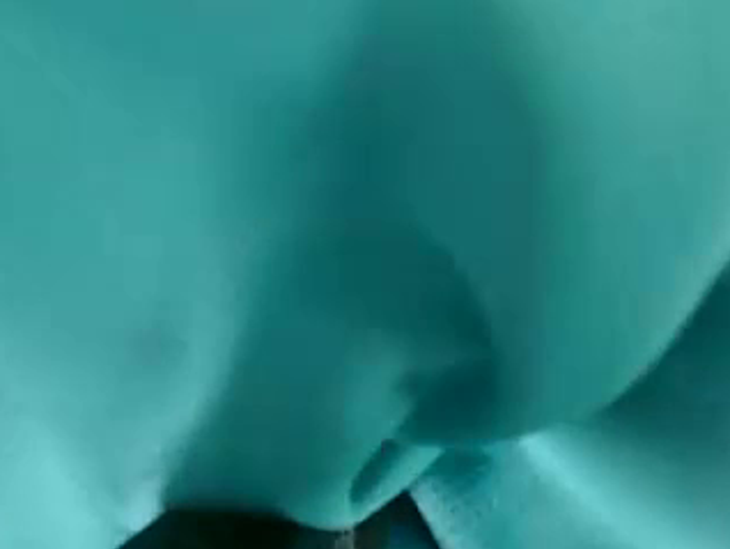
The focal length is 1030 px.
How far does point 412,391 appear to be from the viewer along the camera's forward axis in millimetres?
113

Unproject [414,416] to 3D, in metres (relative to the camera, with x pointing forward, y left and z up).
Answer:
(0.114, -0.005, -0.016)

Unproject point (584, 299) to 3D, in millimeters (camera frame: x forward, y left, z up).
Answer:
(105, -22, -3)

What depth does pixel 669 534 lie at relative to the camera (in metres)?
0.115

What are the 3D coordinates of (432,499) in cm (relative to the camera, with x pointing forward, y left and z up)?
(11.6, -0.8, -2.5)

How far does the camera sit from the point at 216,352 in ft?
0.382

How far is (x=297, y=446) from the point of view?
116mm

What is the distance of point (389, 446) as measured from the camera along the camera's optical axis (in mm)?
116

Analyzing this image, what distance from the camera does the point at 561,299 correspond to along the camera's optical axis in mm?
105

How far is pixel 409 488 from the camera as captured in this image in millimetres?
118

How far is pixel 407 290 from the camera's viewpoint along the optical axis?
110mm

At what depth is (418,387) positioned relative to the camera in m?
0.113
